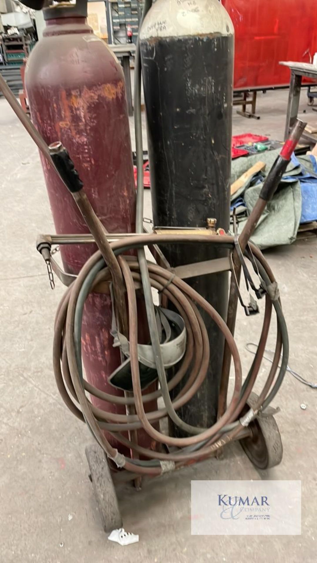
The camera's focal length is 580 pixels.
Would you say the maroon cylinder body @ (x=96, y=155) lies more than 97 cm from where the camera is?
yes

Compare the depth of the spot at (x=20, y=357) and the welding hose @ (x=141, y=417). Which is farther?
the spot at (x=20, y=357)

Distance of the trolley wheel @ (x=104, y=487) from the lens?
185 cm

